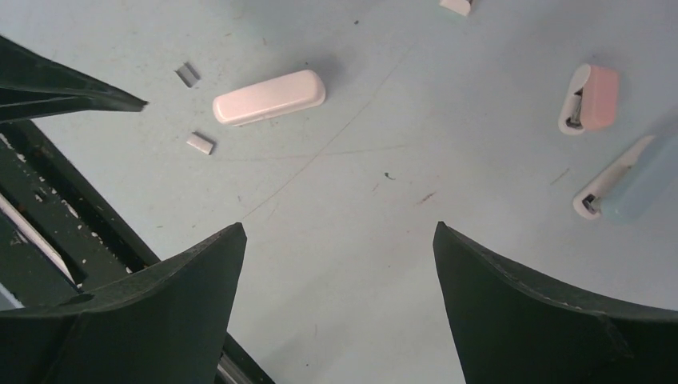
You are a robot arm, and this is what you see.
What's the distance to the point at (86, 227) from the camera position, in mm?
Its depth is about 375 millimetres.

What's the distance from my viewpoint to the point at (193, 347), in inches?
The point at (193, 347) sits about 3.8 inches away.

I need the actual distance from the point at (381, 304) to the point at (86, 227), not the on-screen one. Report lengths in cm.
Roughly 33.5 centimetres in a straight line.

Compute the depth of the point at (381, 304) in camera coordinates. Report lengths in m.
The depth is 0.380 metres.

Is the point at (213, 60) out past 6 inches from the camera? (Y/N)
Y

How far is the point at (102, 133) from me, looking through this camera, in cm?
Its depth is about 36.4 centimetres.

